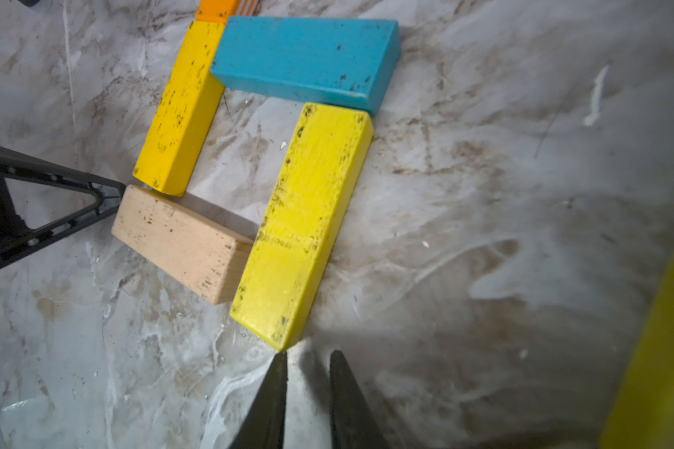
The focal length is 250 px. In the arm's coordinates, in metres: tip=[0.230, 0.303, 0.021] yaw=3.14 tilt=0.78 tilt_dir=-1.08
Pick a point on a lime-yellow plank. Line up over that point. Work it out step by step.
Lime-yellow plank: at (305, 221)
Going straight down, the gripper lands at: (317, 361)
Error right in the picture ≈ 0.002 m
Error up in the picture ≈ 0.050 m
Picture right, in the arm's axes = (cos(yaw), sin(yaw)) = (cos(3.14), sin(3.14)) = (-1.000, 0.002)
Picture up, in the arm's axes = (-sin(yaw), cos(yaw)) = (-0.002, -1.000)
Move = error right · picture right + error up · picture up = 0.002 · (-1.000, 0.002) + 0.050 · (-0.002, -1.000) = (-0.002, -0.050) m
Goal = tip + move = (0.230, 0.303) + (-0.002, -0.050) = (0.228, 0.253) m
Distance to move = √((-0.002)² + (-0.050)²) = 0.050 m
Lined up before the move (within 0.02 m)? 0.050 ≥ 0.02, so no
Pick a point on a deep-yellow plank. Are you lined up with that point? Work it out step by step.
Deep-yellow plank: at (178, 109)
Going straight down, the gripper lands at: (317, 361)
Error right in the picture ≈ -0.073 m
Error up in the picture ≈ 0.114 m
Picture right, in the arm's axes = (cos(yaw), sin(yaw)) = (cos(3.14), sin(3.14)) = (-1.000, 0.002)
Picture up, in the arm's axes = (-sin(yaw), cos(yaw)) = (-0.002, -1.000)
Move = error right · picture right + error up · picture up = -0.073 · (-1.000, 0.002) + 0.114 · (-0.002, -1.000) = (0.073, -0.114) m
Goal = tip + move = (0.230, 0.303) + (0.073, -0.114) = (0.303, 0.189) m
Distance to move = √(0.073² + (-0.114)²) = 0.135 m
Lined up (within 0.02 m)? 0.135 ≥ 0.02, so no
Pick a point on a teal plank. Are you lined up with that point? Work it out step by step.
Teal plank: at (305, 58)
Going straight down, the gripper lands at: (317, 361)
Error right in the picture ≈ 0.003 m
Error up in the picture ≈ 0.115 m
Picture right, in the arm's axes = (cos(yaw), sin(yaw)) = (cos(3.14), sin(3.14)) = (-1.000, 0.002)
Picture up, in the arm's axes = (-sin(yaw), cos(yaw)) = (-0.002, -1.000)
Move = error right · picture right + error up · picture up = 0.003 · (-1.000, 0.002) + 0.115 · (-0.002, -1.000) = (-0.003, -0.115) m
Goal = tip + move = (0.230, 0.303) + (-0.003, -0.115) = (0.227, 0.188) m
Distance to move = √((-0.003)² + (-0.115)²) = 0.115 m
Lined up (within 0.02 m)? 0.115 ≥ 0.02, so no
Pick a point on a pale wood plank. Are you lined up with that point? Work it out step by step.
Pale wood plank: at (180, 241)
Going straight down, the gripper lands at: (317, 361)
Error right in the picture ≈ -0.064 m
Error up in the picture ≈ 0.046 m
Picture right, in the arm's axes = (cos(yaw), sin(yaw)) = (cos(3.14), sin(3.14)) = (-1.000, 0.002)
Picture up, in the arm's axes = (-sin(yaw), cos(yaw)) = (-0.002, -1.000)
Move = error right · picture right + error up · picture up = -0.064 · (-1.000, 0.002) + 0.046 · (-0.002, -1.000) = (0.064, -0.046) m
Goal = tip + move = (0.230, 0.303) + (0.064, -0.046) = (0.294, 0.257) m
Distance to move = √(0.064² + (-0.046)²) = 0.079 m
Lined up (within 0.02 m)? 0.079 ≥ 0.02, so no
